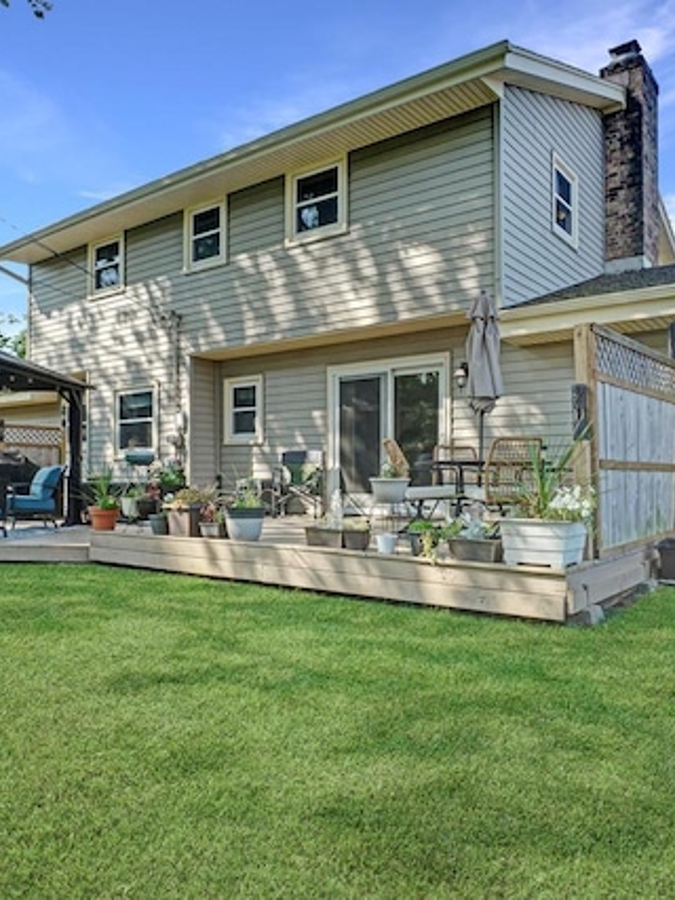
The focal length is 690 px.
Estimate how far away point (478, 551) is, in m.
4.570
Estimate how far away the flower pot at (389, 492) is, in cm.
590.6
